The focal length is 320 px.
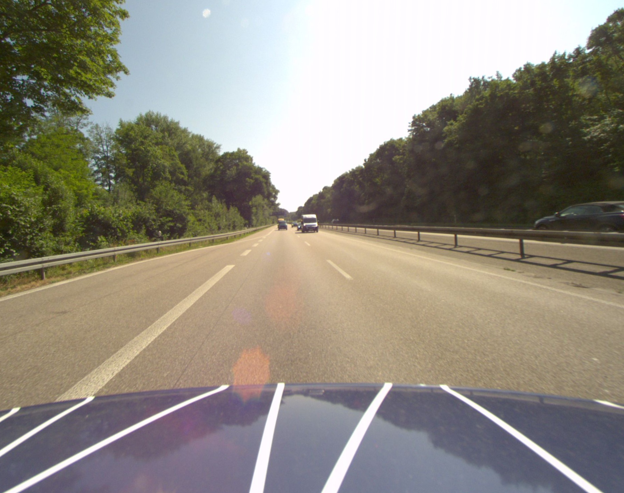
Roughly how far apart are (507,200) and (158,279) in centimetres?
3585

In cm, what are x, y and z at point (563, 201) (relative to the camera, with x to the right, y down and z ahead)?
(1979, -371, 2728)

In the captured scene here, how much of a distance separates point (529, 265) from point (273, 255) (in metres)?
10.1

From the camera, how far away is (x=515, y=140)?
38.2 meters

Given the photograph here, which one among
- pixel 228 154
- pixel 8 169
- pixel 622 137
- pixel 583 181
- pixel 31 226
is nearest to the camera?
pixel 31 226

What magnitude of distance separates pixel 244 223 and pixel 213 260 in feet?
122

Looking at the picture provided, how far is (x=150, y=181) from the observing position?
2473 inches

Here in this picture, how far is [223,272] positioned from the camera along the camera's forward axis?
10.7 meters

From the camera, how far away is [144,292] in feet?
25.9

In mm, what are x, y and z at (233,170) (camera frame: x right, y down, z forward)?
(-15072, -14329, 57894)

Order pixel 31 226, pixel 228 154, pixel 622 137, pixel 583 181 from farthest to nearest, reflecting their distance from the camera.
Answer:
pixel 228 154 → pixel 583 181 → pixel 622 137 → pixel 31 226

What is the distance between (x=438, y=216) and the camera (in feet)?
160

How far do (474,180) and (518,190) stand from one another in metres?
9.34

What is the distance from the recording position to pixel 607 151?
25558mm

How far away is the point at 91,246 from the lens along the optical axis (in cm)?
1344

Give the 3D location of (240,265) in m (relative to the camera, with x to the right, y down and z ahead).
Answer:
(-2.90, 0.73, 12.33)

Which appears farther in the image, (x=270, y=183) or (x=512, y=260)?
(x=270, y=183)

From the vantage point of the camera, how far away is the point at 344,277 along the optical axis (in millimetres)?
9467

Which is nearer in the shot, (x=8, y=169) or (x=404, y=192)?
(x=8, y=169)

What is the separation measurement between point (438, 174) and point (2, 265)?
1988 inches

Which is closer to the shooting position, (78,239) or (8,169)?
(78,239)

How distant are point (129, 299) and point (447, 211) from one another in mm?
46163

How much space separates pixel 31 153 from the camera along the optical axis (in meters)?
29.2
